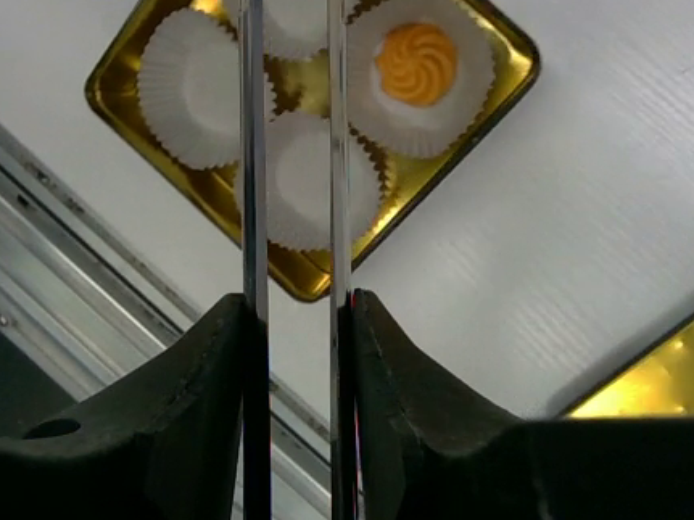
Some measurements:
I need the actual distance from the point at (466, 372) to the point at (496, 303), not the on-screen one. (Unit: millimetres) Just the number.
48
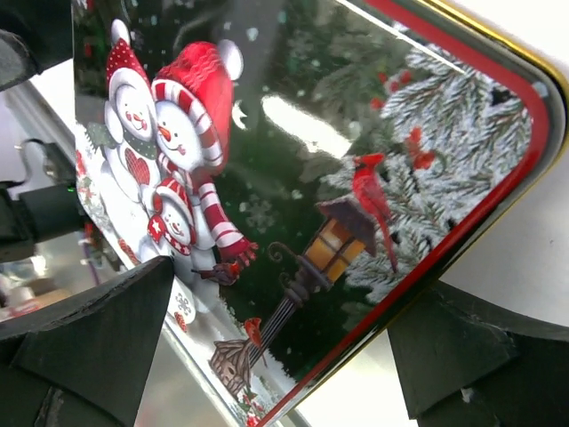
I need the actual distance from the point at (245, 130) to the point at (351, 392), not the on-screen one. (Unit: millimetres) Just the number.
172
